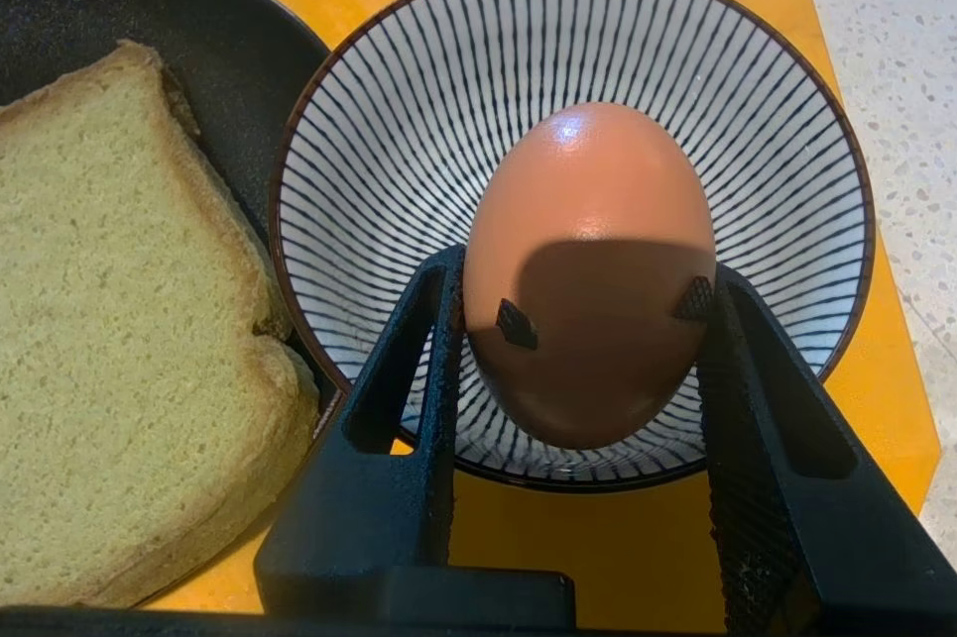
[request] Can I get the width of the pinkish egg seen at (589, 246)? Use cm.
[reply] 3.6 cm
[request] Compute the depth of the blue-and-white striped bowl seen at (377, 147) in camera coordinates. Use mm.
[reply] 149 mm
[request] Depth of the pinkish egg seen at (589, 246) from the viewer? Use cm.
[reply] 9.4 cm
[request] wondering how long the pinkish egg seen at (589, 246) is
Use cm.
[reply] 6.0 cm
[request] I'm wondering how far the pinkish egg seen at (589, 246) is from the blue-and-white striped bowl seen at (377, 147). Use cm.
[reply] 7.5 cm
